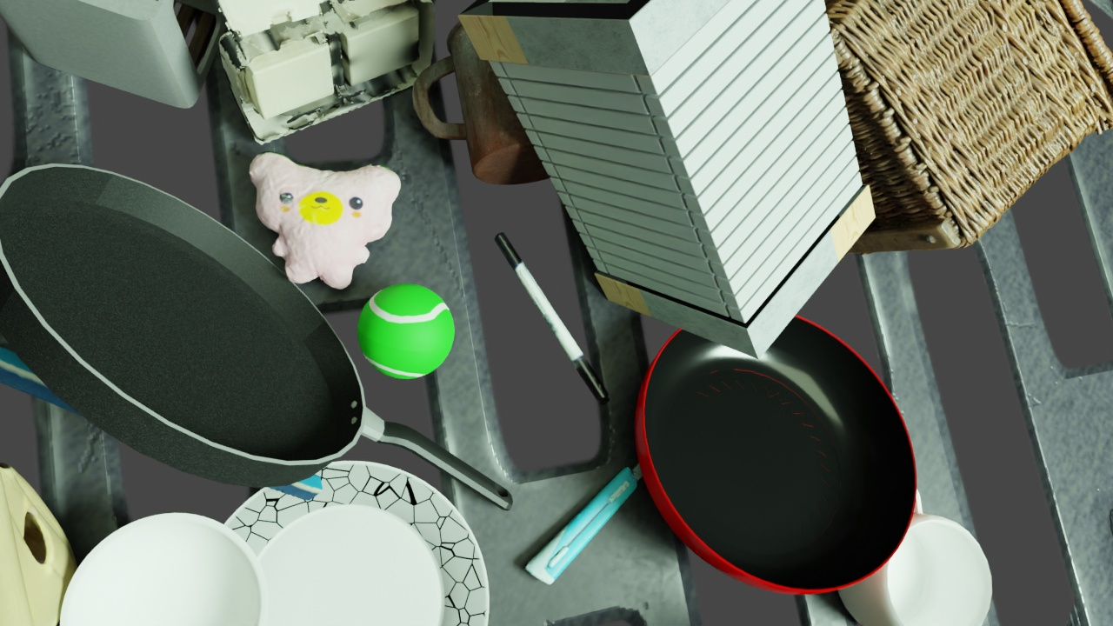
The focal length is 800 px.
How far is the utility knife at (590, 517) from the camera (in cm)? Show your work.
Edge pixels: (641, 470), (534, 577)
Actual span across the line of sight: about 10.9 cm
Span in the image = sqrt((641 - 534)^2 + (577 - 470)^2) = 151 px
Depth = focal length * actual span / span in the image = 800 * 10.9 / 151 = 57.7 cm
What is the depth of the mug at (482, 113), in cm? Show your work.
Edge pixels: (458, 22), (544, 179)
Actual span across the line of sight: about 13.2 cm
Span in the image = sqrt((544 - 458)^2 + (179 - 22)^2) = 179 px
Depth = focal length * actual span / span in the image = 800 * 13.2 / 179 = 59.0 cm
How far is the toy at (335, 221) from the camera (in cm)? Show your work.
Edge pixels: (251, 180), (401, 180)
Actual span across the line of sight: about 10.5 cm
Span in the image = 401 - 251 = 150 px
Depth = focal length * actual span / span in the image = 800 * 10.5 / 150 = 56.0 cm
